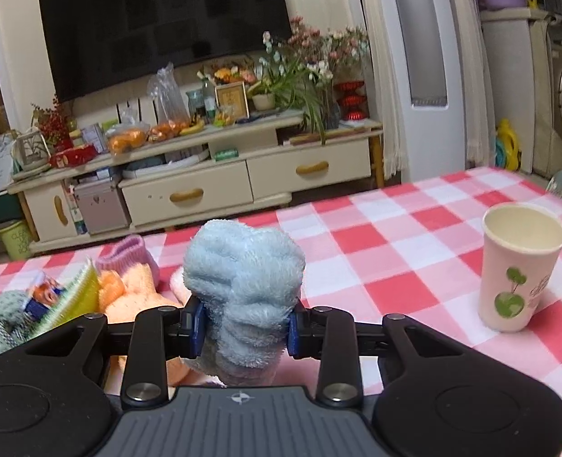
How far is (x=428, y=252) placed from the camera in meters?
0.32

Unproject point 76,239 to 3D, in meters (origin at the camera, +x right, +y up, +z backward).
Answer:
(-0.944, -0.062, -1.350)

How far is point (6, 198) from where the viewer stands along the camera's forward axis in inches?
49.89

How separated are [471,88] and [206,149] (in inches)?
45.23

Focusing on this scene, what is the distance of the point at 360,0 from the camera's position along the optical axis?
52.19 inches

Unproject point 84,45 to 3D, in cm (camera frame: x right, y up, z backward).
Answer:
(-91.9, 87.1, -121.3)

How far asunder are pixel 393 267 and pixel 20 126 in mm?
1924

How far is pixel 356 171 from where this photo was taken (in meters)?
1.41

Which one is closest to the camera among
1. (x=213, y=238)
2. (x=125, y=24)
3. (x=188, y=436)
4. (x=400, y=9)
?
(x=188, y=436)

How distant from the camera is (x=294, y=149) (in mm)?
1332

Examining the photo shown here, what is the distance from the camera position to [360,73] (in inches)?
57.74

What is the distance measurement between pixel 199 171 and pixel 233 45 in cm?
61.1

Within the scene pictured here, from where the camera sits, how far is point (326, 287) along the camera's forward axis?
0.30m

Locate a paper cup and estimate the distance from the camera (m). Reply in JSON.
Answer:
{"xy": [516, 266], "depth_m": 0.177}

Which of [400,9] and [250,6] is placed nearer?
[400,9]

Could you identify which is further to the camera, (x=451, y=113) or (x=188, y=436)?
(x=451, y=113)

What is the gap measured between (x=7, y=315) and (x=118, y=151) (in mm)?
1173

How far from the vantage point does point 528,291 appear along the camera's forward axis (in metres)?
0.18
